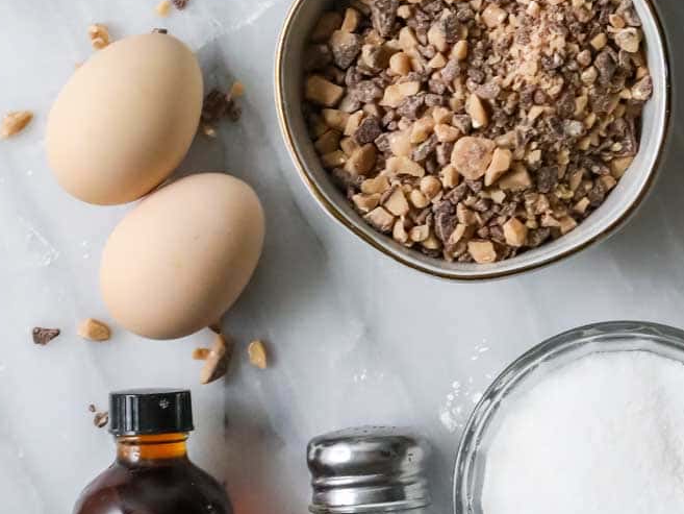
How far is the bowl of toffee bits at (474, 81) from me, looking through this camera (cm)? 58.6
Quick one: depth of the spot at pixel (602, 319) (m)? 0.632
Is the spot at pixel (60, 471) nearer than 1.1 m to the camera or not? Yes.
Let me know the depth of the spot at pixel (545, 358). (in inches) 24.1
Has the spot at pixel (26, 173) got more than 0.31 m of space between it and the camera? Yes.
